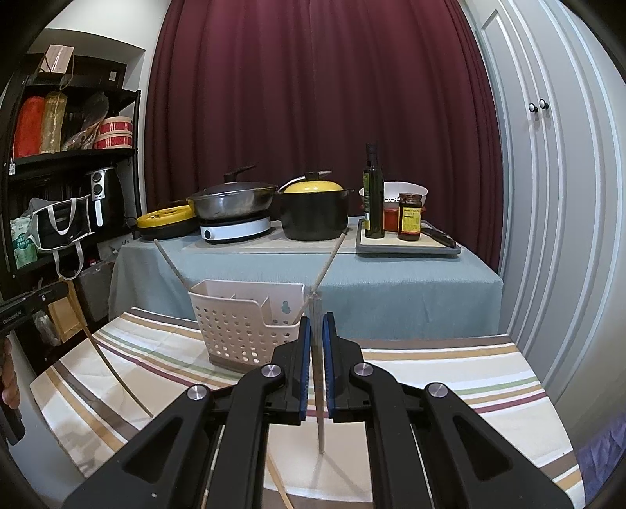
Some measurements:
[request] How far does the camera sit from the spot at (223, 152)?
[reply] 1027 millimeters
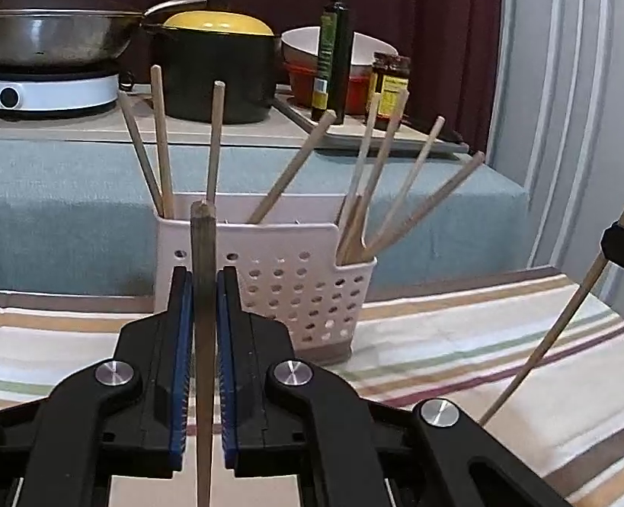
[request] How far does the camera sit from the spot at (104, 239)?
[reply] 543 millimeters
